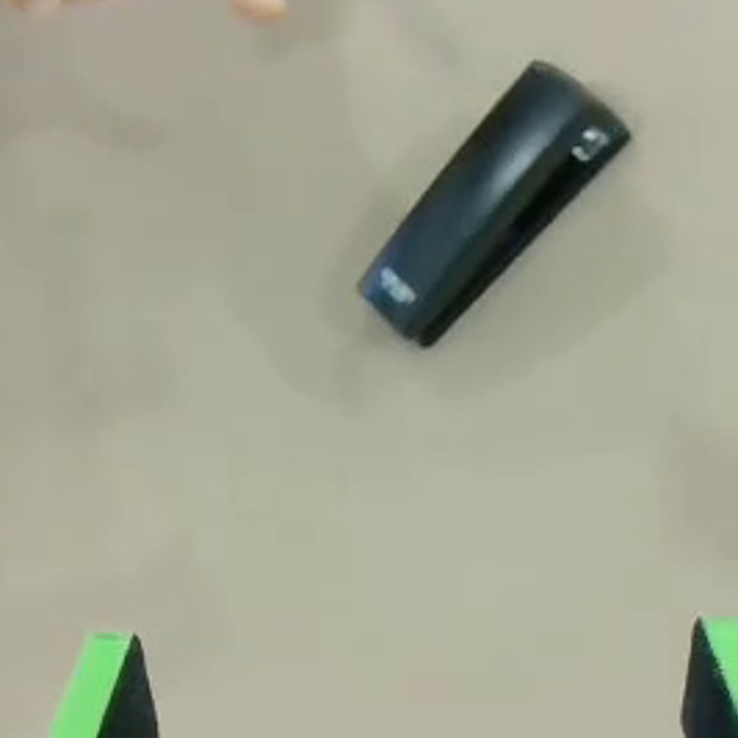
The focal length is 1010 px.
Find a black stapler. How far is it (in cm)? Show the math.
Position in the image: (548, 136)
Endpoints: (379, 314), (590, 91)
Apparent size = √((590 − 379)² + (314 − 91)²) = 307 px
Real size ≈ 11.2 cm
Depth = focal length × real size ÷ apparent size = 1010 × 11.2 ÷ 307 = 36.8 cm
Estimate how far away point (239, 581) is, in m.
0.42
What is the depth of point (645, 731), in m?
0.36
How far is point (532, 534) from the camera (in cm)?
38.5
